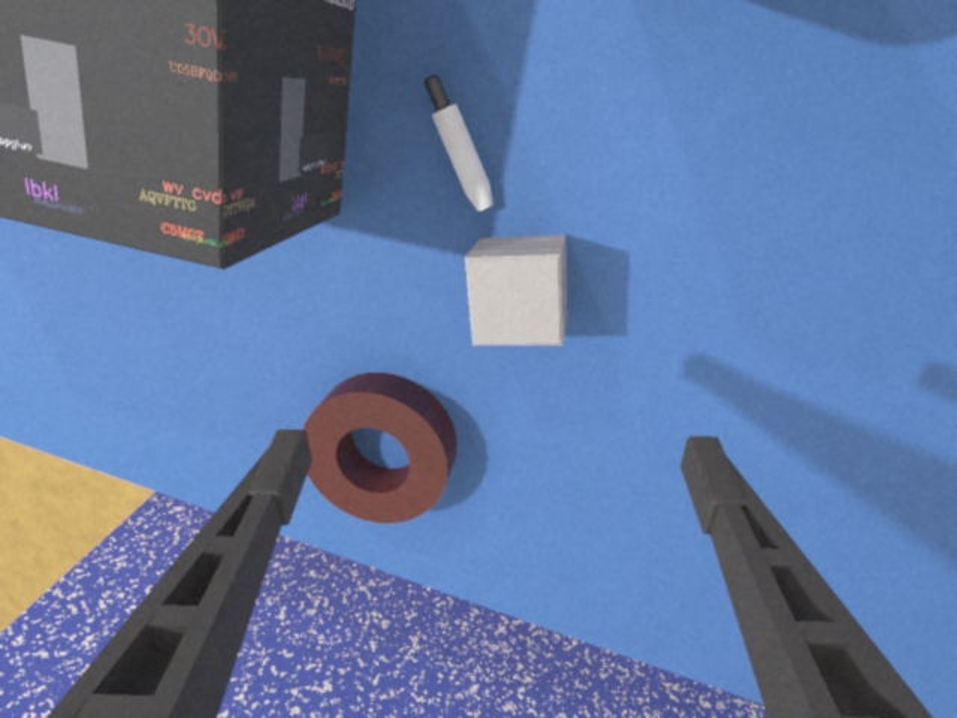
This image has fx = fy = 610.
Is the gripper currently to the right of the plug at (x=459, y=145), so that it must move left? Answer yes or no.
Yes
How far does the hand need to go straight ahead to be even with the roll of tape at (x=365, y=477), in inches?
Approx. 3.8 inches
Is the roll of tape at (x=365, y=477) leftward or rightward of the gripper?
Left
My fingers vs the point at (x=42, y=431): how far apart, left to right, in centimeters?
22.6 centimeters left
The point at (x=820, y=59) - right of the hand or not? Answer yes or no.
Yes
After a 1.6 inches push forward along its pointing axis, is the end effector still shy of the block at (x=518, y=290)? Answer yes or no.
Yes
